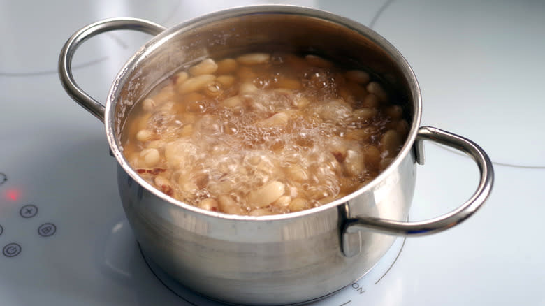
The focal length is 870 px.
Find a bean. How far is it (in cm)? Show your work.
Location: (195, 83)
Edge pixels: (178, 90), (215, 76)
Span in the image = √((215 − 178)² + (90 − 76)²) = 40 px
Real span ≈ 2.4 cm
Depth = focal length × real span / span in the image = 870 × 2.4 / 40 = 52.2 cm
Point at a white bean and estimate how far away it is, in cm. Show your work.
Location: (265, 194)
Edge pixels: (248, 203), (284, 185)
Span in the image = √((284 − 248)² + (203 − 185)²) = 40 px
Real span ≈ 2.1 cm
Depth = focal length × real span / span in the image = 870 × 2.1 / 40 = 45.7 cm
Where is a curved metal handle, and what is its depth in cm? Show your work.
Location: (449, 216)
Edge pixels: (344, 231), (485, 153)
Span in the image = √((485 − 344)² + (231 − 153)²) = 161 px
Real span ≈ 7.4 cm
Depth = focal length × real span / span in the image = 870 × 7.4 / 161 = 40.0 cm
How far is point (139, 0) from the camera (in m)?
0.641
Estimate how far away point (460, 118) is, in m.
0.546
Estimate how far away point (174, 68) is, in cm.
53.3
